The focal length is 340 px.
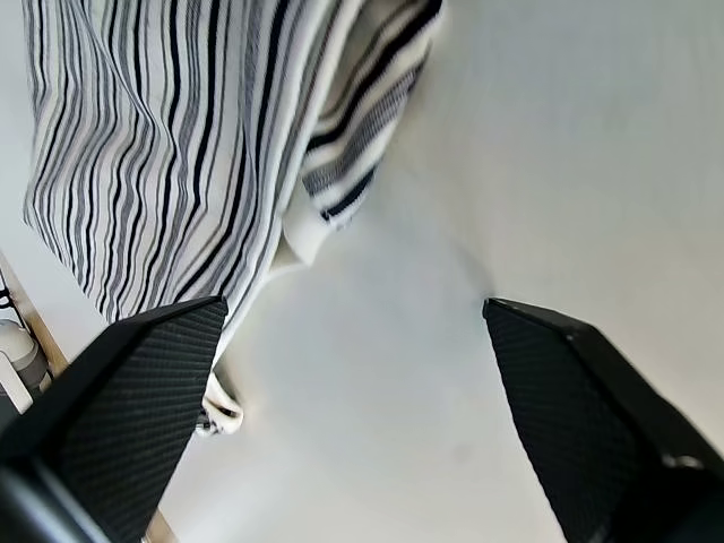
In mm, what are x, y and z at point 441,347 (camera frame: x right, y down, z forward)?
(25, 18, 111)

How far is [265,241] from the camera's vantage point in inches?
5.02

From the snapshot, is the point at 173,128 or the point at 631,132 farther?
the point at 173,128

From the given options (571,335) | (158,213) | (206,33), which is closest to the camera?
(571,335)

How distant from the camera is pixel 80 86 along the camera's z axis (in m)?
0.183

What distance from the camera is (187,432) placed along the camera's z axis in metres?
0.081

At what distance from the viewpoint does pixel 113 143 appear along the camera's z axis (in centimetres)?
17.8

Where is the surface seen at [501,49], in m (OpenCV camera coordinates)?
(0.031, -0.055, 0.078)

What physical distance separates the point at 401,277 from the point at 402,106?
0.049 meters

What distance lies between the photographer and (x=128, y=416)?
61 millimetres

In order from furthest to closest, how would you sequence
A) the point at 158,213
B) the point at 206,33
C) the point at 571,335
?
1. the point at 158,213
2. the point at 206,33
3. the point at 571,335

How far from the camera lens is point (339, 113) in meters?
0.093

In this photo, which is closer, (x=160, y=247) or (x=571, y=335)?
(x=571, y=335)

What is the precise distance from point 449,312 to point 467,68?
0.212ft

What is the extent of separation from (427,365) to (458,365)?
0.011m

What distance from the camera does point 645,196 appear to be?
7.4 cm

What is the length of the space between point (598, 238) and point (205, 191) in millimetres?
141

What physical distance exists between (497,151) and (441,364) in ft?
0.214

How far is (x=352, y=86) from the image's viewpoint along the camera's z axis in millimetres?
89

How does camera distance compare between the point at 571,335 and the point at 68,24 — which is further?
the point at 68,24

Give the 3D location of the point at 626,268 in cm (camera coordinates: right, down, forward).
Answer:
(6.1, -0.5, 8.0)

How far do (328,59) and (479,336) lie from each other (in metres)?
0.086

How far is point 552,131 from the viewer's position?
0.258 feet
